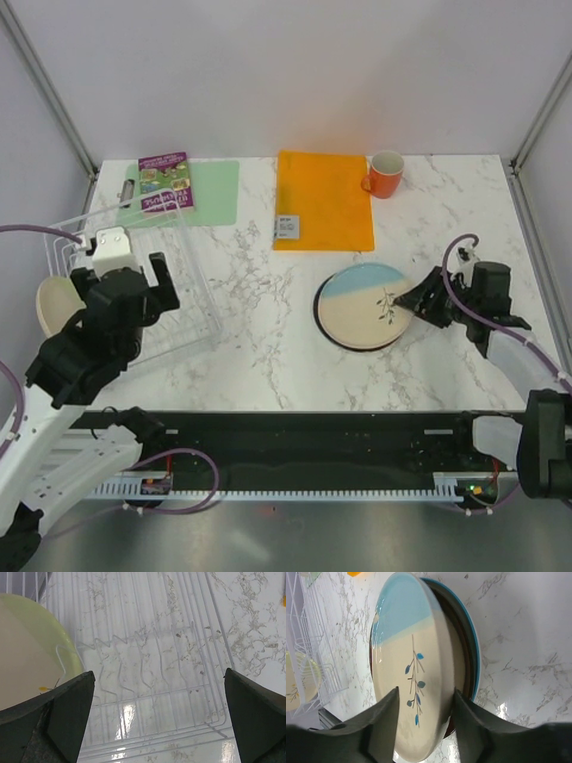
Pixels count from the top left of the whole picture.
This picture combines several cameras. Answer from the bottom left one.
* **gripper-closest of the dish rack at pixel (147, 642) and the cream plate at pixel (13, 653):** The cream plate.
